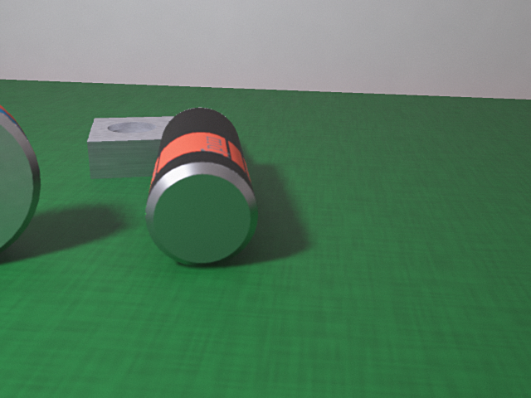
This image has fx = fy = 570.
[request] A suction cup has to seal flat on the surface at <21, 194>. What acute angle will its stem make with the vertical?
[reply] Approx. 90°.
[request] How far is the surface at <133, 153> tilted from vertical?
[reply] Approx. 0°.
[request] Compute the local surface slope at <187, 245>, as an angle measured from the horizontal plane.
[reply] Approx. 90°.
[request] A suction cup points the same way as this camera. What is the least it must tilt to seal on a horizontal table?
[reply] Approx. 70°.
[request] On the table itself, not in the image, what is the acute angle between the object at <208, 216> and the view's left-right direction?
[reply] Approx. 84°.
